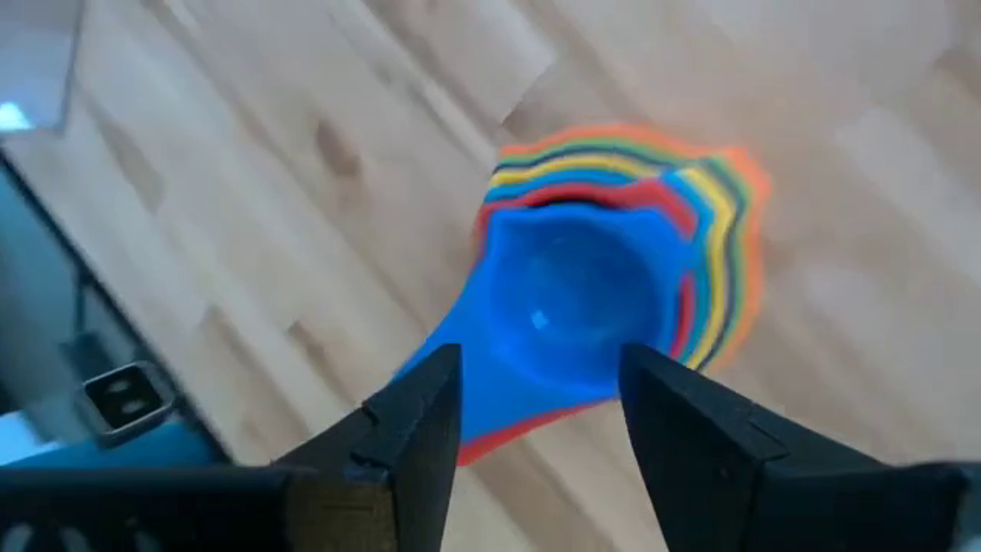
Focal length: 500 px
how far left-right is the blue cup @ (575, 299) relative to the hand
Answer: 1.0 centimeters right
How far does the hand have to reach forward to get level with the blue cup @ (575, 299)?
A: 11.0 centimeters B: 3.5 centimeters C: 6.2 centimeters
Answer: B: 3.5 centimeters
